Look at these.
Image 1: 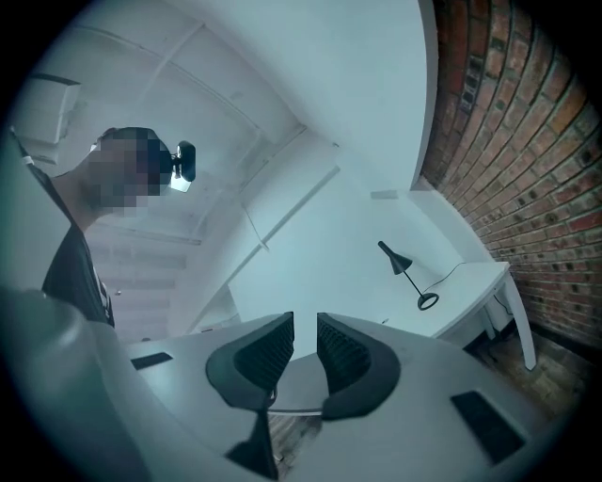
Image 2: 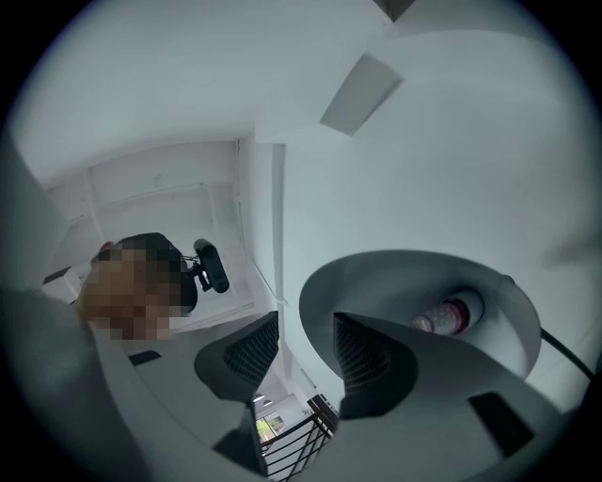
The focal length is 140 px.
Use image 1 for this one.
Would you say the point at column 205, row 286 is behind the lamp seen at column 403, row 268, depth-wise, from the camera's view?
yes
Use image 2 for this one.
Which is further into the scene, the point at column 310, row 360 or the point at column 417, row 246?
the point at column 310, row 360
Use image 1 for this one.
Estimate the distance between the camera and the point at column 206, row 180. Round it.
approximately 1.7 meters
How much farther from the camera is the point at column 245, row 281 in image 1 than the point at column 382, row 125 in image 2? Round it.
1.4 meters
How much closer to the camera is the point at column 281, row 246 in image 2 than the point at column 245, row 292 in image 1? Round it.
0.8 meters
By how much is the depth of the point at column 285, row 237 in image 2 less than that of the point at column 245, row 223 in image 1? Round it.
0.9 meters
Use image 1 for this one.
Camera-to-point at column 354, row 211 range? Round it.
approximately 1.2 meters
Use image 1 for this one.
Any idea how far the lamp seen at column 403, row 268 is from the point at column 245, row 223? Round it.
approximately 1.8 meters
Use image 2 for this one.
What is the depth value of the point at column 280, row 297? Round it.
approximately 1.2 meters
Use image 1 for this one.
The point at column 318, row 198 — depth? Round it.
approximately 1.4 meters
